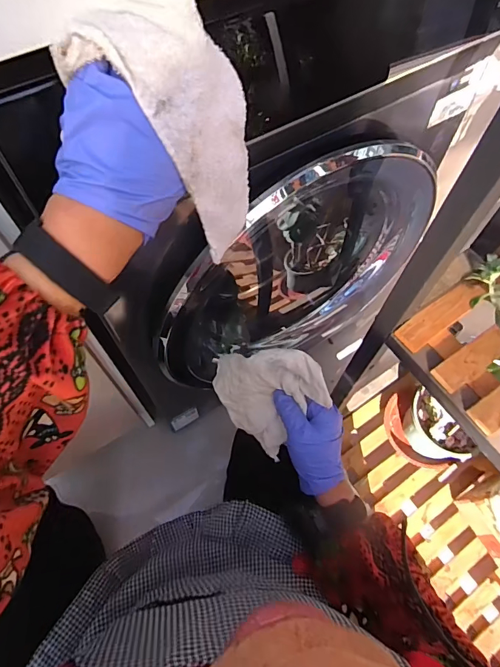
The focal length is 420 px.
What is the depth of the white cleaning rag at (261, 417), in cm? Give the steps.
Edge pixels: (216, 364), (287, 437)
True size ≈ 12.3 cm
Size in pixels = √((287 − 216)² + (437 − 364)²) = 102 px
Depth = focal length × true size ÷ size in pixels = 420 × 12.3 ÷ 102 = 50.6 cm
